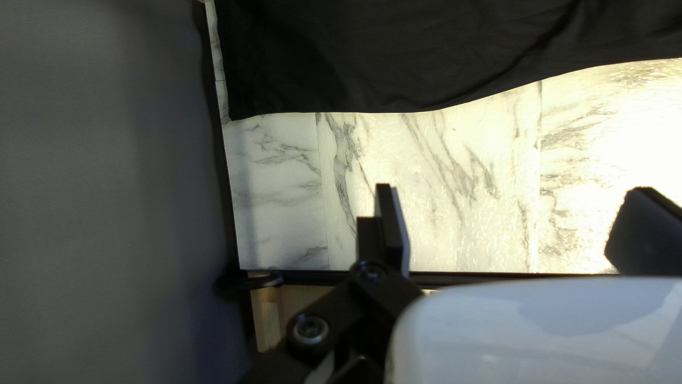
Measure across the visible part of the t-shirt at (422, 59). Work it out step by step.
Real size ≈ 56.1 cm
Endpoints: (223, 59), (648, 59)
Size in pixels = 648 − 223 = 425 px
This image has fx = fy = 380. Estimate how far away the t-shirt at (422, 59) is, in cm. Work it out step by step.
Distance from the camera = focal length × real size / size in pixels = 380 × 56.1 / 425 = 50.2 cm
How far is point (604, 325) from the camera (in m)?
0.068
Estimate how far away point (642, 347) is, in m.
0.064
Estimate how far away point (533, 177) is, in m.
0.518
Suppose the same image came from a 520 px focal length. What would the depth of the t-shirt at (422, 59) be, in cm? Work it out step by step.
Distance from the camera = focal length × real size / size in pixels = 520 × 56.1 / 425 = 68.6 cm
